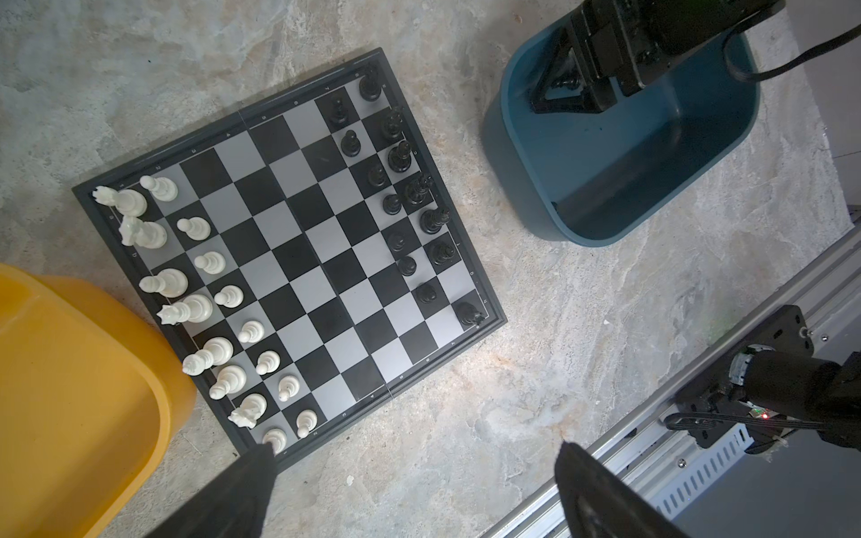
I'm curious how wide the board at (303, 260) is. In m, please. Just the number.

0.248

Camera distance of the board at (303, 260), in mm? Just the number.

245

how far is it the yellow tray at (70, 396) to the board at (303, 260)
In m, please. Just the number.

0.204

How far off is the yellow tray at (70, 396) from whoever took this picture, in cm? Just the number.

23.3

